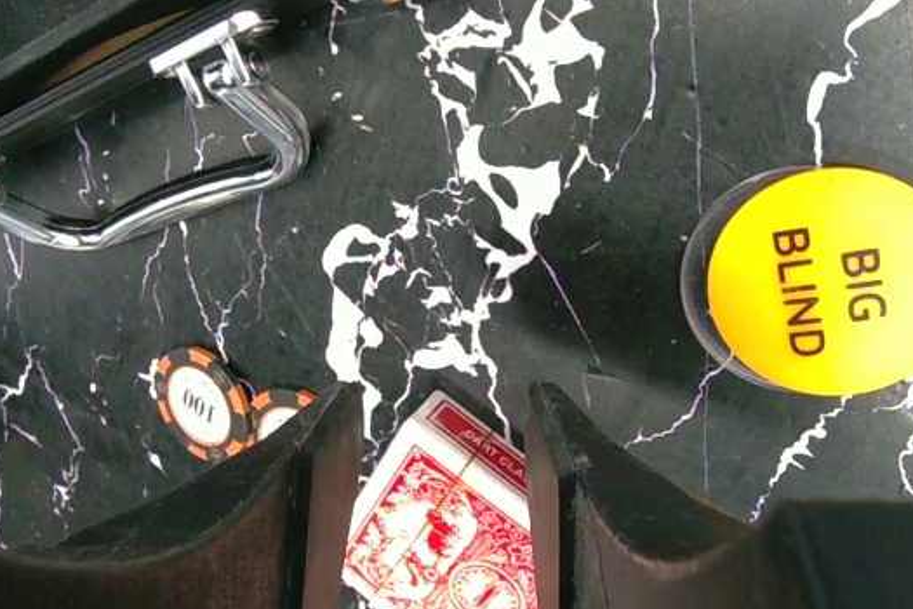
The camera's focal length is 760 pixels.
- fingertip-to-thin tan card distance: not in frame
- yellow BIG BLIND button pixel: (x=837, y=282)
- depth of the red card deck: 20.5 centimeters
